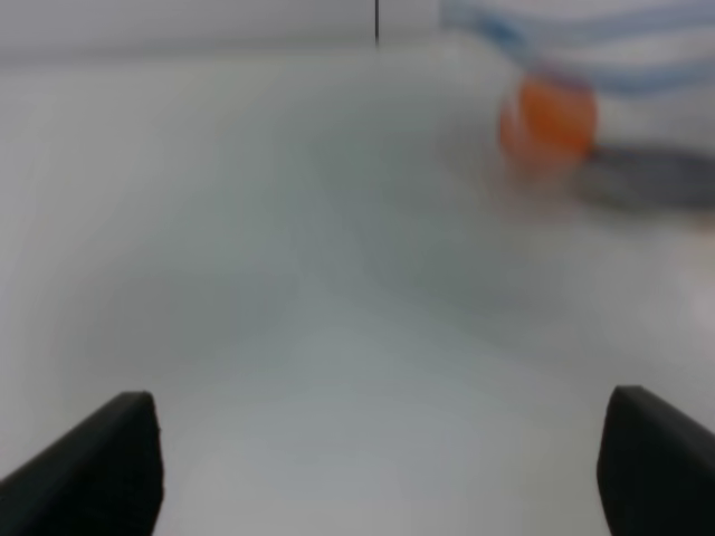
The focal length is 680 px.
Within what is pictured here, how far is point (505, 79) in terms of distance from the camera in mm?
689

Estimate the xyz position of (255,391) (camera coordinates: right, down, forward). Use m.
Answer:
(-0.070, 0.077, 0.437)

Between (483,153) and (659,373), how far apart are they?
0.828 feet

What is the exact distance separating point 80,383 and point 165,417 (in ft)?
0.213

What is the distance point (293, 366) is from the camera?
44.8 centimetres

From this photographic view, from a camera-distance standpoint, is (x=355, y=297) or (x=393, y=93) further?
(x=393, y=93)

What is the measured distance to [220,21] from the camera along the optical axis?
72.9 centimetres

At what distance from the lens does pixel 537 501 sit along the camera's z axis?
385mm

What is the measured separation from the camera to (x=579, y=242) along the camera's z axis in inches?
20.49

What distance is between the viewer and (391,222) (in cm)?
54.2

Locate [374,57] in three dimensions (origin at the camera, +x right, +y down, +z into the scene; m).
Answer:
(0.012, -0.230, 0.729)

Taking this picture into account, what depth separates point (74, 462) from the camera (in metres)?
0.095

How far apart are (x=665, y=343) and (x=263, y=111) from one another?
0.415 meters

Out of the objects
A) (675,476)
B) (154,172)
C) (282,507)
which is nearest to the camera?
(675,476)

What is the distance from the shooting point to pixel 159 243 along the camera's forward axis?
20.86 inches

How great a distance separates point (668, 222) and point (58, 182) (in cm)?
50.5

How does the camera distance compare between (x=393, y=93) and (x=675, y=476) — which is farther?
(x=393, y=93)
